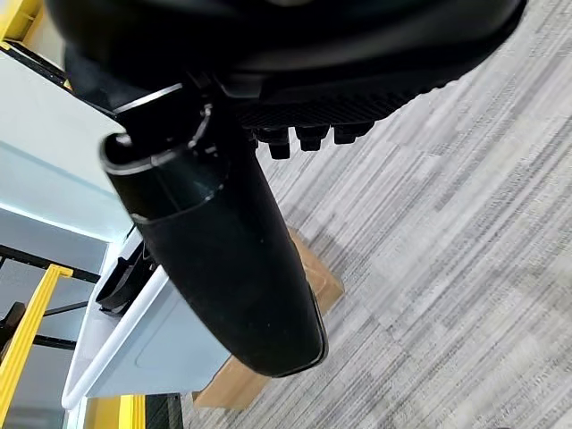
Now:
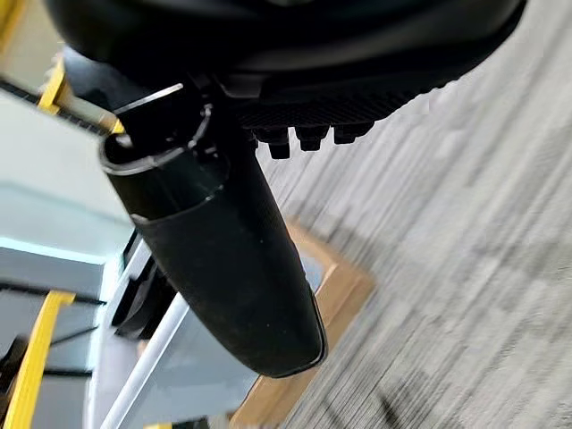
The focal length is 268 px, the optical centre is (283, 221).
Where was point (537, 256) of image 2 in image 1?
[482, 282]
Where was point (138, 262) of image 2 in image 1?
[131, 244]
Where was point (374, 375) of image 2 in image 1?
[329, 374]
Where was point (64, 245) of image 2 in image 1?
[72, 221]
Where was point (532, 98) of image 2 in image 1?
[505, 134]
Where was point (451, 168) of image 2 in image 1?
[425, 191]
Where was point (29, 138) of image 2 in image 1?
[49, 116]
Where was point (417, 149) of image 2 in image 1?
[399, 169]
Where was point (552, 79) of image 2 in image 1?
[526, 117]
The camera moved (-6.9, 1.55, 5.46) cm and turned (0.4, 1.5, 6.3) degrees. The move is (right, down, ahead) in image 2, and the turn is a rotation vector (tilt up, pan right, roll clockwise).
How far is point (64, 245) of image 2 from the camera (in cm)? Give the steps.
In image 1: (72, 221)
Lens distortion: small
Without the rotation = (72, 221) rotated by (-0.4, -1.5, -6.3) degrees = (62, 247)
Disparity in x = 62 − 64 = -2 px, too small to triangulate
Depth by eye ≈ 232.9 cm
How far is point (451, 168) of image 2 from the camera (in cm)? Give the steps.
In image 1: (425, 191)
Lens distortion: small
Without the rotation = (425, 191) rotated by (-0.4, -1.5, -6.3) degrees = (412, 178)
Disparity in x = 412 − 451 = -39 px
Pixels from centre = 412 − 283 = 129 px
Depth = (focal length × move right − pixels from centre × move ahead) ÷ disparity = (268 × (-6.9) − 129 × 5.46) ÷ (-39) = (-1849.2 − 704.34) ÷ (-39) = -2553.54 ÷ (-39) = 65.5 cm
